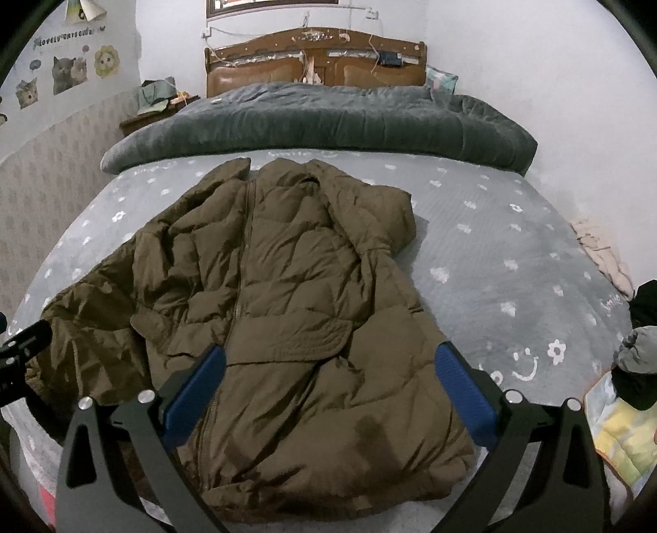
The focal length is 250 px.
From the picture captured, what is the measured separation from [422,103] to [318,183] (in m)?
0.960

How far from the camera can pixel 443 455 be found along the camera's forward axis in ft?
0.525

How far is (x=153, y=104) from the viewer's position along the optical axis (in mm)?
1332

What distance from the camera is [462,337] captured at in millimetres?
326

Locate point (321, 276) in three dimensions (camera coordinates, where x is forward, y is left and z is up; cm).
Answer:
(31.6, 1.0, -0.7)

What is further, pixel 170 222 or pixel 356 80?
pixel 356 80

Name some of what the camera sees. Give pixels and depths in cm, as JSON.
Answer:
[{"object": "wooden headboard", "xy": [316, 58], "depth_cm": 143.0}, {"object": "dark grey duvet", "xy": [329, 119], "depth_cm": 76.1}]

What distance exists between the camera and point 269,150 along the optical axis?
81.2cm

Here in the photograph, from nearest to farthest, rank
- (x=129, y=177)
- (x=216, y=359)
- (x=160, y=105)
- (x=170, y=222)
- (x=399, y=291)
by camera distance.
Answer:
(x=216, y=359)
(x=399, y=291)
(x=170, y=222)
(x=129, y=177)
(x=160, y=105)

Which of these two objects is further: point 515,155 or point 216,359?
point 515,155

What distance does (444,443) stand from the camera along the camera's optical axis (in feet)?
0.525

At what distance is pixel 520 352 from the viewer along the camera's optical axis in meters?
0.296

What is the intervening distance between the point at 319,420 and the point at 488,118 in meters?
1.405

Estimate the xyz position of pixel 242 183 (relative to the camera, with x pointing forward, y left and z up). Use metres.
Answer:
(0.398, 0.150, 0.148)

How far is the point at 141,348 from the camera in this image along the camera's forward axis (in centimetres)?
24.9

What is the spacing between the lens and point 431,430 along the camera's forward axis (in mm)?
162

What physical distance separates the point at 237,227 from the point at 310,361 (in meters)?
0.225

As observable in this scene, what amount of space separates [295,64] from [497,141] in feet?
5.132
